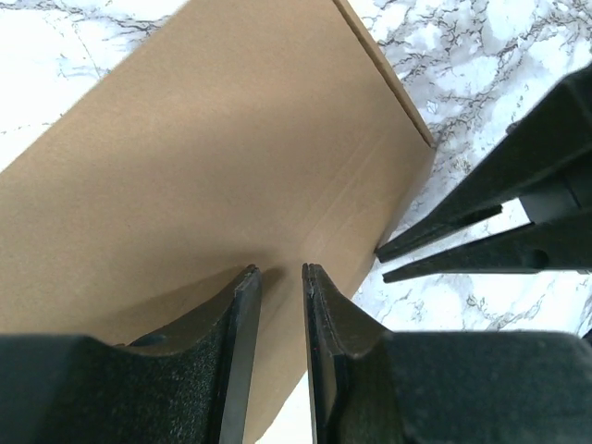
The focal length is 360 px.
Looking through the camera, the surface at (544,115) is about 0.110 m away.
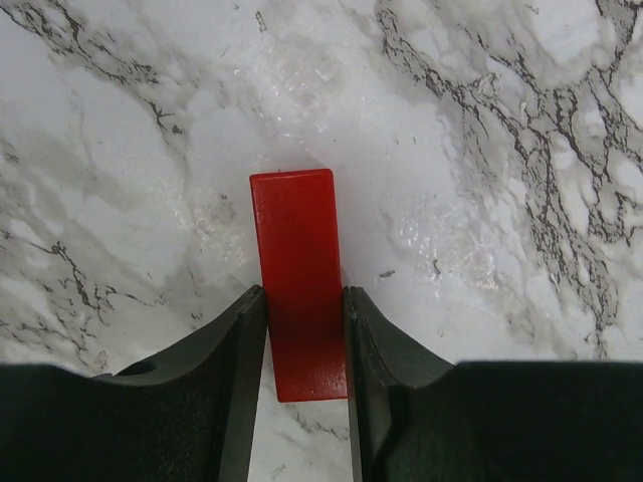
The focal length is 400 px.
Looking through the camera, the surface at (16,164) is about 0.143 m away.
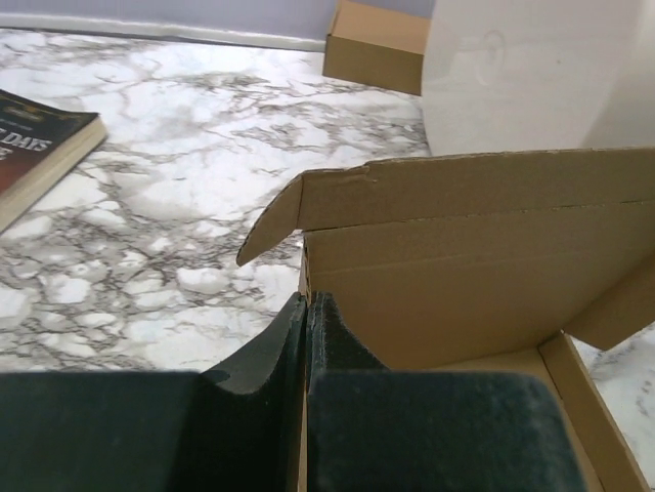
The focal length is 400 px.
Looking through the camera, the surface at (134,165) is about 0.362 m away.
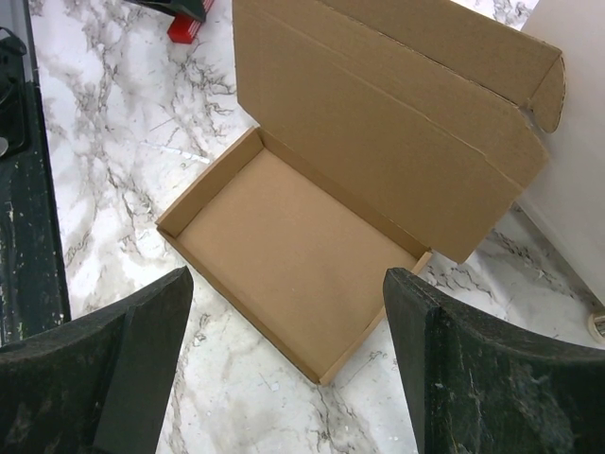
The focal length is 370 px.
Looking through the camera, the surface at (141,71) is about 0.452 m away.
